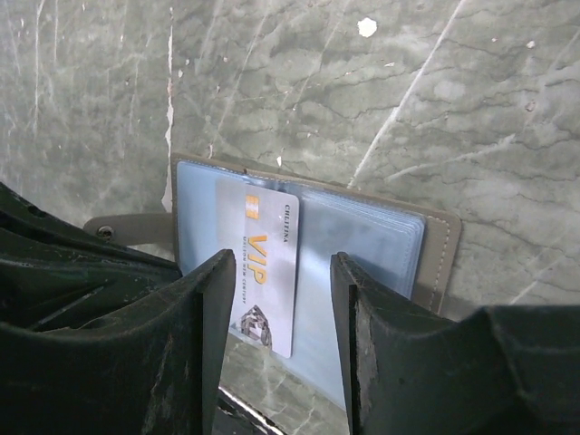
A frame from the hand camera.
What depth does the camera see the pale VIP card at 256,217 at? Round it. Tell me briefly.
Roughly 18 centimeters.
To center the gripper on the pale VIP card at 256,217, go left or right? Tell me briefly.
Going by the photo, left.
